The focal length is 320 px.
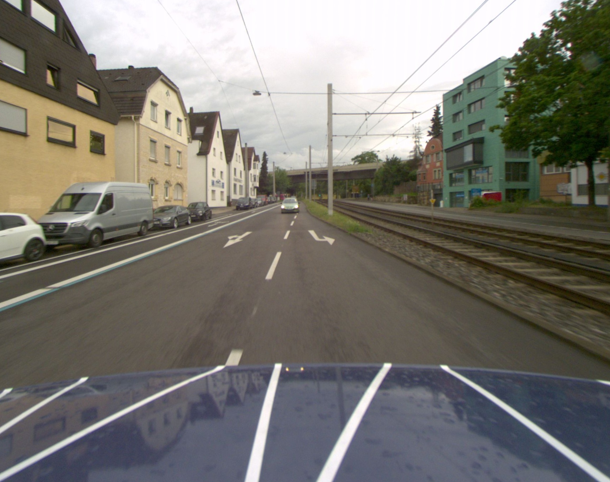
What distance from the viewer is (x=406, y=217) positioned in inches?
886

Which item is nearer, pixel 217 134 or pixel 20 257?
pixel 20 257

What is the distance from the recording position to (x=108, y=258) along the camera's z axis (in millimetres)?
9638

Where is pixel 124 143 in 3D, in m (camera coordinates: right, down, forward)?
(-14.12, -7.56, 23.49)

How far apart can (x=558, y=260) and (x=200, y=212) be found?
21.4 meters

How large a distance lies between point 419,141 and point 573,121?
5662 centimetres

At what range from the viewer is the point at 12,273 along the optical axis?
7.87 m

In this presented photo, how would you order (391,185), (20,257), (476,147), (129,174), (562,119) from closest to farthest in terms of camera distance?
(20,257) → (562,119) → (129,174) → (476,147) → (391,185)

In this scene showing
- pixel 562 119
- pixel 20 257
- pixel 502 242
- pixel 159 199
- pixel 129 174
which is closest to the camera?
pixel 20 257

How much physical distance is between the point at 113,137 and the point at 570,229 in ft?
88.5

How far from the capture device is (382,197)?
76.3 m

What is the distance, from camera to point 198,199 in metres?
40.7

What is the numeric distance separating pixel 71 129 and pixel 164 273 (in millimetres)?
14843

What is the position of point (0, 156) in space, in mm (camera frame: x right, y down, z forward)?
(-13045, -3574, 12491)

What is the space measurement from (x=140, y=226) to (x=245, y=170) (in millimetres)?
56636

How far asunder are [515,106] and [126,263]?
25.8m

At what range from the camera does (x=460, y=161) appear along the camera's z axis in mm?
46550

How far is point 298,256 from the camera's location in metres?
9.31

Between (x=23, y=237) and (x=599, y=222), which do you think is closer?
(x=23, y=237)

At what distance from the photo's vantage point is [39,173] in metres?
14.5

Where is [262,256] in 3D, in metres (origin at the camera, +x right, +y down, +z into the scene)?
(-1.27, 0.42, 9.51)

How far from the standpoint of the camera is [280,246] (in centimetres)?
1103

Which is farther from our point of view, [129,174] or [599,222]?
[129,174]
